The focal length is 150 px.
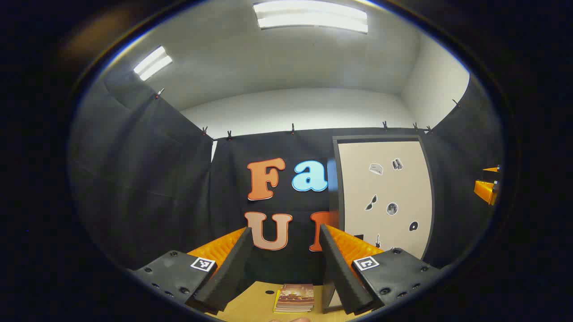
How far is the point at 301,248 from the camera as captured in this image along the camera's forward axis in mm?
530

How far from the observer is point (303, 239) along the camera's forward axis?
0.54m

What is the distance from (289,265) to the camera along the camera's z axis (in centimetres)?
50.7

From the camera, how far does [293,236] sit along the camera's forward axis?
0.56m

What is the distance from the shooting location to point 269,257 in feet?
1.72

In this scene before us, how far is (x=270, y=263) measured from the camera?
20.25 inches

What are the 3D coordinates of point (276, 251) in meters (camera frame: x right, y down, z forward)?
(-0.043, 0.461, 0.530)

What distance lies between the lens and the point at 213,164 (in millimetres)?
709

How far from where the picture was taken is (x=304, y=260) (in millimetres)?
508

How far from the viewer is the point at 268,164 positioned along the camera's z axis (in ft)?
2.31
